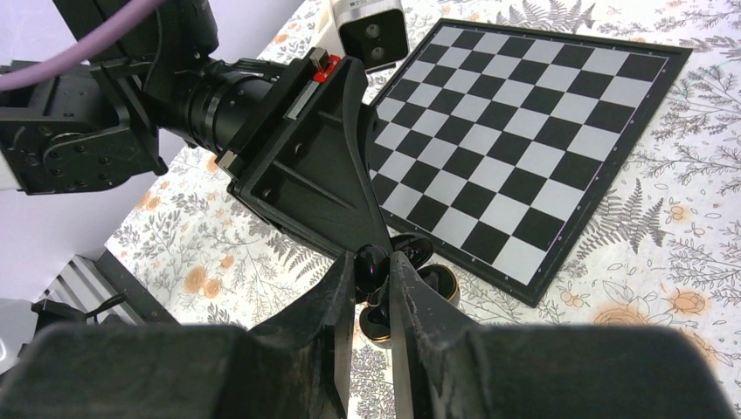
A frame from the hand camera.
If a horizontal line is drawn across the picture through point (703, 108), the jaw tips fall below it.
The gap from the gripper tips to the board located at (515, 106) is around 354mm.
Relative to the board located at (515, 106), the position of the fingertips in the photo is lower.
